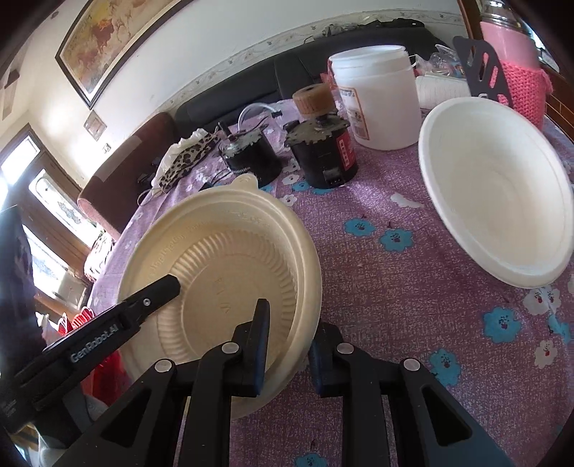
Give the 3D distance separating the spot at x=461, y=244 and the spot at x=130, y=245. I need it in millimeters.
460 mm.

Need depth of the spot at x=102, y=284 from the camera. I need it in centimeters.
30.9 cm.

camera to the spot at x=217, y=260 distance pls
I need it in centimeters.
16.4 cm.

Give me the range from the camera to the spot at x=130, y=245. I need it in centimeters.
34.5 cm.

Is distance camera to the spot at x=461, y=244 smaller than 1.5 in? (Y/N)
N.

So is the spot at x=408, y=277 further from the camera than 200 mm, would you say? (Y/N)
N.

